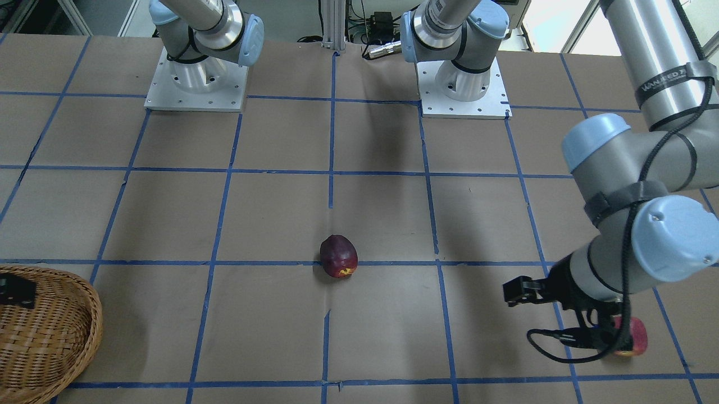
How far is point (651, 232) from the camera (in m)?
0.374
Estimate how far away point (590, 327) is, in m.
0.484
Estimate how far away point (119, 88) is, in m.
1.080
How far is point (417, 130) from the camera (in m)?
1.048
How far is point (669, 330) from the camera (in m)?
0.815
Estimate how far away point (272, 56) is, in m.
1.163
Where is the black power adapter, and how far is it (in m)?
(381, 26), 2.232 m
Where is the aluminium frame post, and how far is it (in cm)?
(333, 10), 108.6 cm
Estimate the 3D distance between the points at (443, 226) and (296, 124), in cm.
46.8
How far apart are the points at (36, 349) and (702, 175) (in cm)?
106.4
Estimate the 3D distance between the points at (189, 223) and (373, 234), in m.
0.417
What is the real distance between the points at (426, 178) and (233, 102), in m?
0.555
